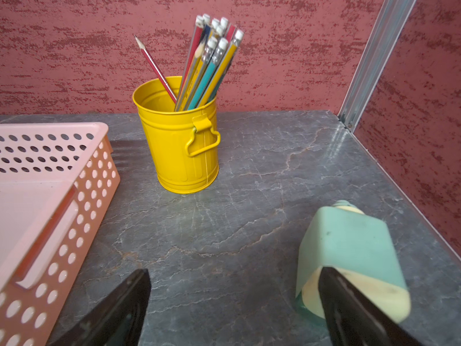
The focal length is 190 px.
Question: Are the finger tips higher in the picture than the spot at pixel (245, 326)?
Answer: yes

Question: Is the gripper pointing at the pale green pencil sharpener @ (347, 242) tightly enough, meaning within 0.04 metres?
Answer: no

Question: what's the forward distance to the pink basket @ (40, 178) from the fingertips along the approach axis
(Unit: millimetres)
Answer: about 172 millimetres

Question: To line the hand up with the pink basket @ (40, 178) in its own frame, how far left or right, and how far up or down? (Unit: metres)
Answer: left 0.270 metres, then down 0.044 metres

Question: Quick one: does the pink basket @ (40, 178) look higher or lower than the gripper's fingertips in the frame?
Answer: higher

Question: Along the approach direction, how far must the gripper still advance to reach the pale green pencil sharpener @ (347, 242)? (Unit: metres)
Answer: about 0.039 metres

